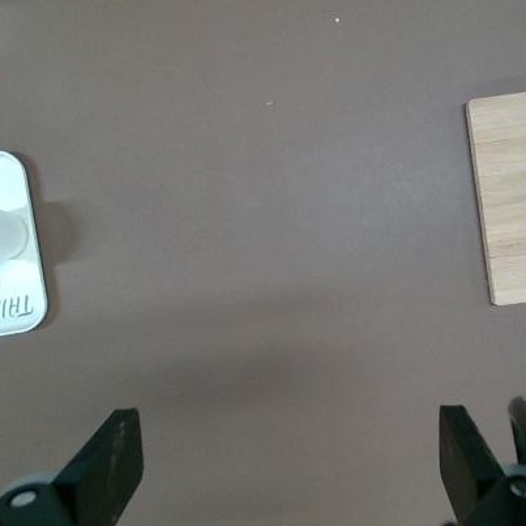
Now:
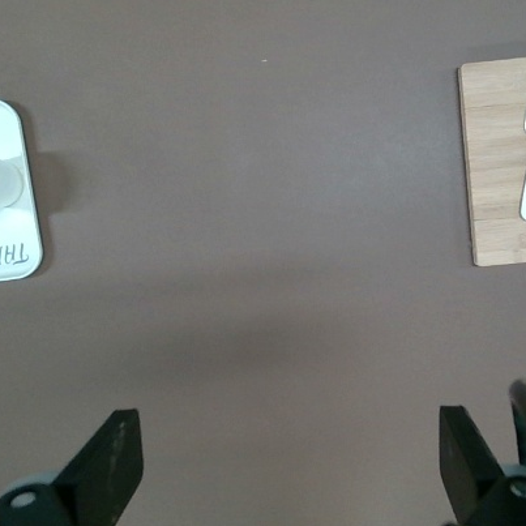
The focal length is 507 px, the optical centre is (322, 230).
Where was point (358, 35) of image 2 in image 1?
[363, 75]
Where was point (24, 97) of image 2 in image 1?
[29, 147]
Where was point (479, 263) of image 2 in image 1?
[497, 301]
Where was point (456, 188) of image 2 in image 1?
[469, 225]
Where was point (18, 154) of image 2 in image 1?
[23, 205]
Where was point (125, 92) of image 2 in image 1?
[130, 139]
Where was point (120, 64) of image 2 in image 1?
[125, 112]
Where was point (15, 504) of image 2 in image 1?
on the gripper
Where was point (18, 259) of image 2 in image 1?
[23, 311]
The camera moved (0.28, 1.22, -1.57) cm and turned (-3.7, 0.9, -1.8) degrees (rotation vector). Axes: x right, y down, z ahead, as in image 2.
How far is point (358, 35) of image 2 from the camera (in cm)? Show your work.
Match in image 1: (363, 75)
Lens distortion: small
Without the rotation = (363, 75) rotated by (3.7, -0.9, 1.8) degrees = (361, 40)
Shift in y = 40 - 35 = 5 px, too small to triangulate
Depth by eye ≈ 59.8 cm
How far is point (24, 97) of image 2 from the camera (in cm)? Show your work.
Match in image 1: (29, 147)
Lens distortion: small
Without the rotation = (29, 147) rotated by (3.7, -0.9, 1.8) degrees = (18, 102)
Shift in x = 18 - 24 = -6 px, too small to triangulate
Depth by eye ≈ 61.2 cm
